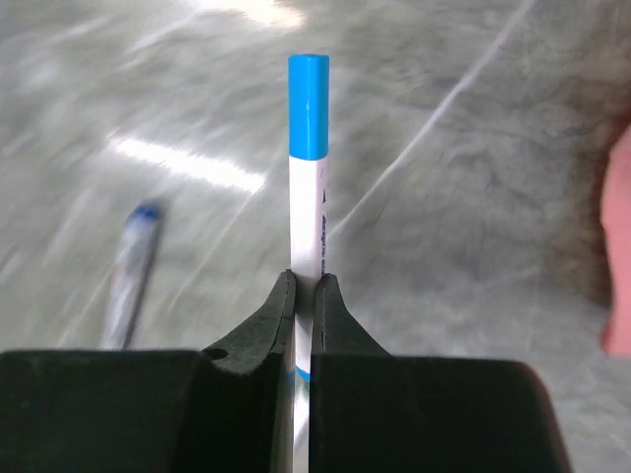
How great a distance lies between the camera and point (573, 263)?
17.5 cm

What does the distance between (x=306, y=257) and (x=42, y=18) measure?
5.64 inches

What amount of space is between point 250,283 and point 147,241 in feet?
0.17

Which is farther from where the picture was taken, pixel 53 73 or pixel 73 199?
pixel 73 199

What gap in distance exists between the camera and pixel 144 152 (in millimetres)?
171

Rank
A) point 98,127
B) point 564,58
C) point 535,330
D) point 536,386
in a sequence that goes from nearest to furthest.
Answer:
point 536,386 → point 564,58 → point 98,127 → point 535,330

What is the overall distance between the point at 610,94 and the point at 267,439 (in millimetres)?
170

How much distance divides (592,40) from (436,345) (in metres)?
0.15

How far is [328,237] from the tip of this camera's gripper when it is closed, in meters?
0.04

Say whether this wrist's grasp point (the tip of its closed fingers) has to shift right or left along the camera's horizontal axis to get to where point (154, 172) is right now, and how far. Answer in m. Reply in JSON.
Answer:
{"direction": "left", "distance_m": 0.071}

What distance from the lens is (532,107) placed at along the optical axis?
15.1 centimetres

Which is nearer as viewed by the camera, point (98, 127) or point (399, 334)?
point (98, 127)

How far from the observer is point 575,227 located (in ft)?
0.55

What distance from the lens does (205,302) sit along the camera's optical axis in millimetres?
199

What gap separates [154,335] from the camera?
21.0cm

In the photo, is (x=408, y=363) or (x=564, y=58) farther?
(x=564, y=58)

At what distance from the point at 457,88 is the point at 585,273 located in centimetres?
10.4

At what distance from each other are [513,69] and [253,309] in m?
0.16

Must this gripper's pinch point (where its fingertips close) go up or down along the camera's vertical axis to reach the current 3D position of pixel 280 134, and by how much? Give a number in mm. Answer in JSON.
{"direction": "up", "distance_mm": 61}

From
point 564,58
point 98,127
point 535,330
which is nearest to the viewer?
point 564,58

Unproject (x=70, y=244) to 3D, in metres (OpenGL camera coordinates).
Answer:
(-0.127, -0.005, -0.192)

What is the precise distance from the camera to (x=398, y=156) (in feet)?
0.53

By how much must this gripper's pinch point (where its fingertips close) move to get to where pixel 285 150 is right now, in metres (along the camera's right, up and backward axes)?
(-0.011, 0.054, -0.016)

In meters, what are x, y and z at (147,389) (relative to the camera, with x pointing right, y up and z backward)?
(-0.014, -0.013, -0.032)

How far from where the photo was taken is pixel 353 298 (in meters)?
0.19

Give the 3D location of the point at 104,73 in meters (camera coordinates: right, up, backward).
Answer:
(-0.091, 0.067, -0.159)

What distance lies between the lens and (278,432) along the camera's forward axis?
0.202ft
